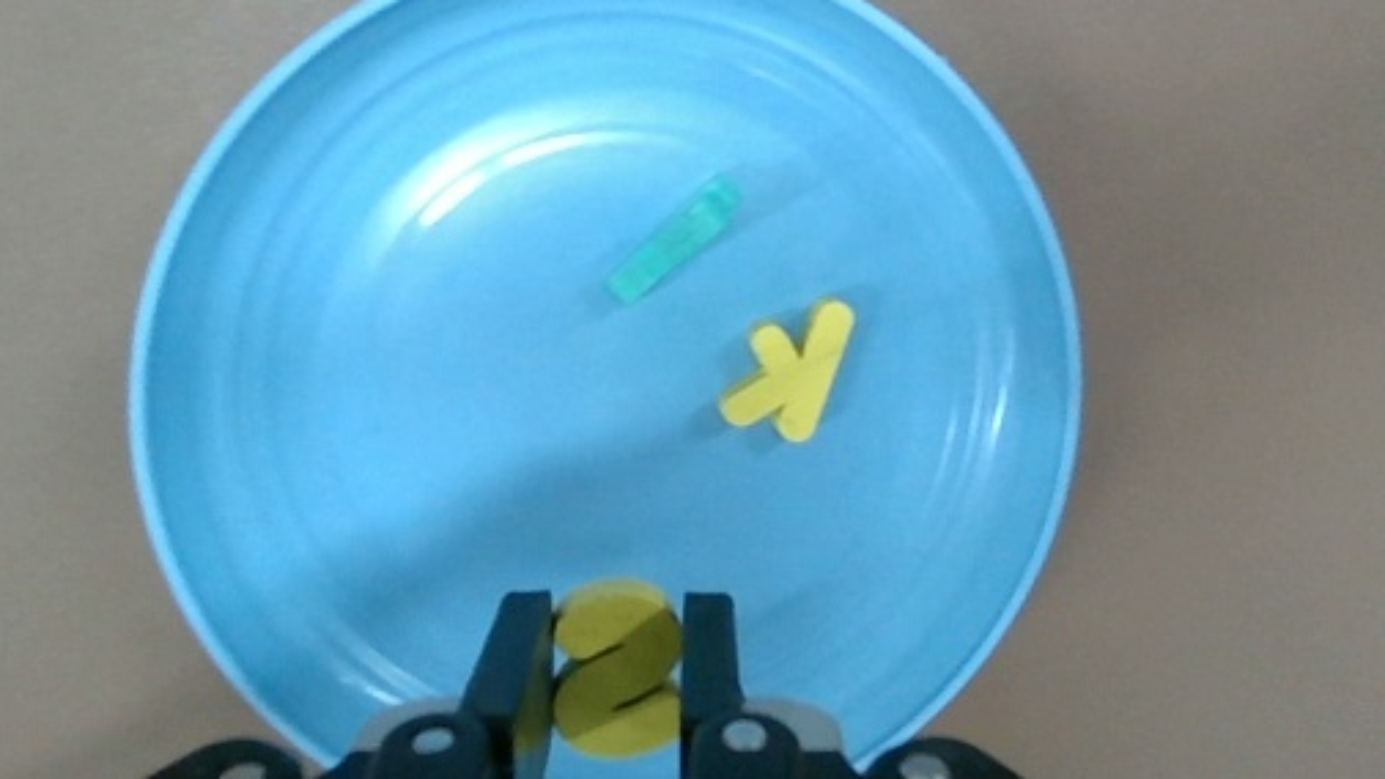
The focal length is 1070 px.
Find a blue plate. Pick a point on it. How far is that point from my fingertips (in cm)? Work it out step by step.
Where the fingertips would meet: at (613, 655), depth ≈ 16.4 cm
Blue plate: at (407, 418), depth ≈ 23.3 cm
Ahead = object depth − fingertip depth = 23.3 − 16.4 = 6.9 cm
Right of the fingertips ≈ -4.9 cm
Down from the fingertips ≈ -2.6 cm
Distance = √(ahead² + right² + down²) = √(6.9² + (-4.9)² + (-2.6)²) = 8.9 cm
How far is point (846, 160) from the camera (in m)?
0.232
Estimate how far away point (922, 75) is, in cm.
21.8
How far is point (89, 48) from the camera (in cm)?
22.3
